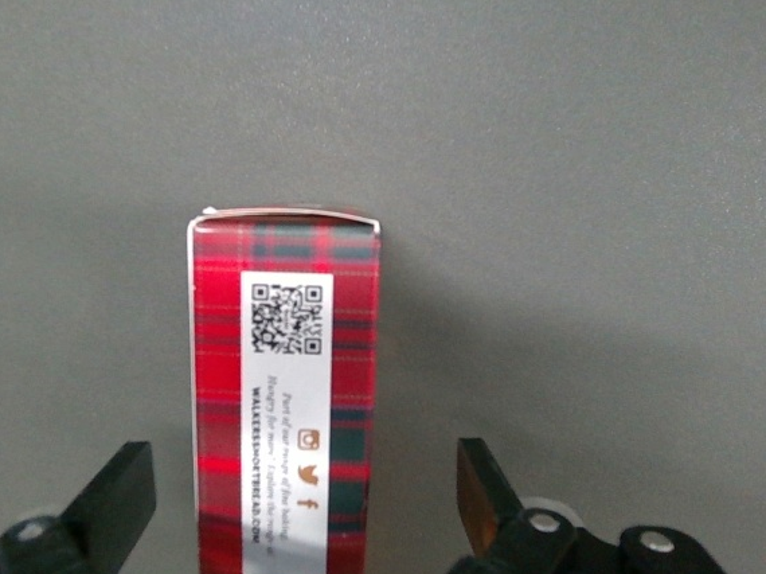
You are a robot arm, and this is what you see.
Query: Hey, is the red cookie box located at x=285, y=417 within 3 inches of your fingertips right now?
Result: yes
